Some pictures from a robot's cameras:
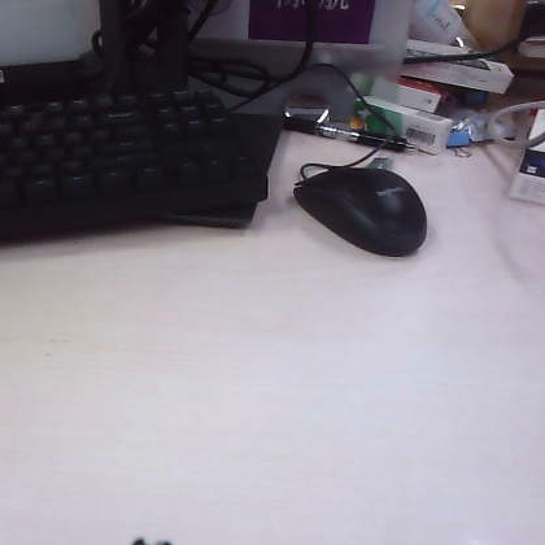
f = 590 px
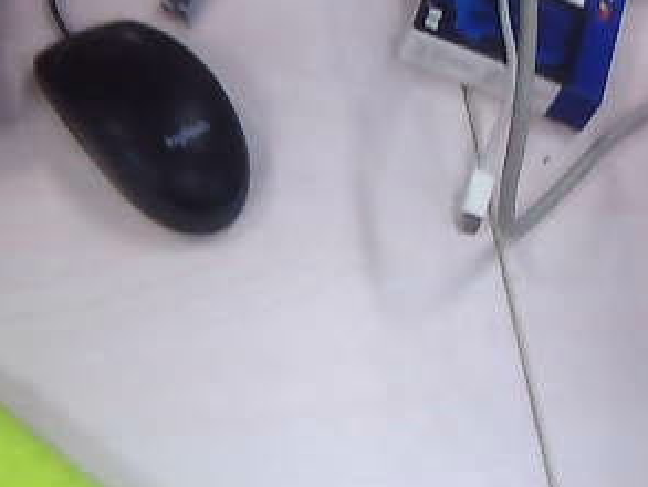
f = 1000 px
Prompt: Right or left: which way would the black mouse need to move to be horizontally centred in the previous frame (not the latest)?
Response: Left.

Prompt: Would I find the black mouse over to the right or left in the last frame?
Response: Left.

